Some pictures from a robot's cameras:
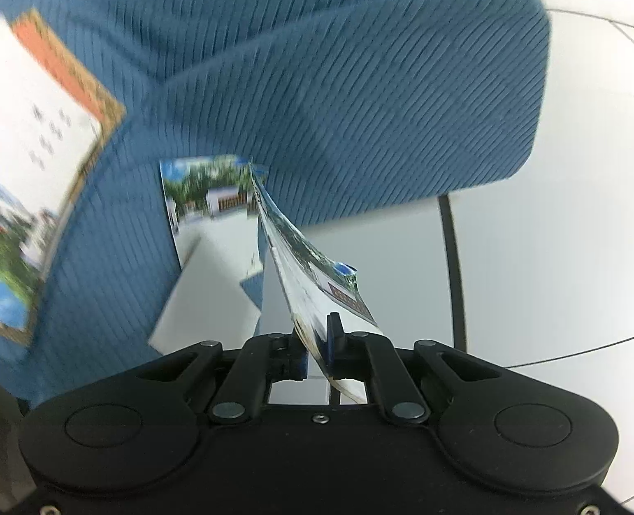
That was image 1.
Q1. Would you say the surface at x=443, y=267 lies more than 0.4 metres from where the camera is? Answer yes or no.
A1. Yes.

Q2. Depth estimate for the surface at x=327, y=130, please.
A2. The distance from the camera to the surface at x=327, y=130 comes out to 0.40 metres.

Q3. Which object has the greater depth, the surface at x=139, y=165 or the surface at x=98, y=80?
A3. Of the surface at x=139, y=165 and the surface at x=98, y=80, the more remote from the camera is the surface at x=139, y=165.

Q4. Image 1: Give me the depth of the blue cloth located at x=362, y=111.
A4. Relative to the camera, the blue cloth located at x=362, y=111 sits at a depth of 0.37 metres.

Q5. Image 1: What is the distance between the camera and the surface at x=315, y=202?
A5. The estimated depth of the surface at x=315, y=202 from the camera is 0.54 metres.

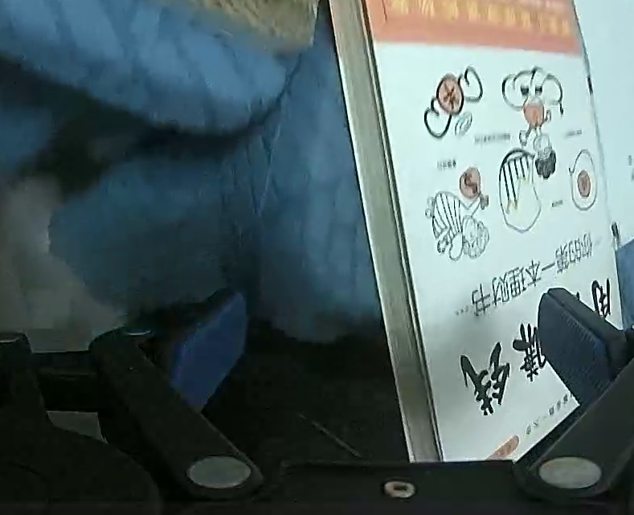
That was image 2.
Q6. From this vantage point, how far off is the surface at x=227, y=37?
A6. From the lens, the surface at x=227, y=37 is about 0.15 metres away.

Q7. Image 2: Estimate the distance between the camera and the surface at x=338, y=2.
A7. The camera sees the surface at x=338, y=2 at a depth of 0.18 metres.

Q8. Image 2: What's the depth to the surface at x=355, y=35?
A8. The surface at x=355, y=35 has a depth from the camera of 0.18 metres.

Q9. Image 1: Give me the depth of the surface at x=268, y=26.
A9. The image puts the surface at x=268, y=26 at a depth of 0.28 metres.

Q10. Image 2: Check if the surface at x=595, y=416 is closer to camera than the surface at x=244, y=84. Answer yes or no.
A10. Yes.

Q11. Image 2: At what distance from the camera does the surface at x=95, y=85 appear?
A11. Measured from the camera, the surface at x=95, y=85 is 0.13 metres away.

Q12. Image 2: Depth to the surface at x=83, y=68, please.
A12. The estimated depth of the surface at x=83, y=68 from the camera is 0.13 metres.

